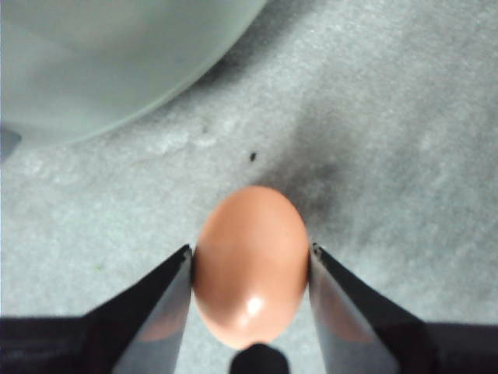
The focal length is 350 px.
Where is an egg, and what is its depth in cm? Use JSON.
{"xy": [251, 255], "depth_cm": 11.0}
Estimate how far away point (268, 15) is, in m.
0.144
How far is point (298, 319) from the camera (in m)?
0.150
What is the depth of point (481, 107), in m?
0.133
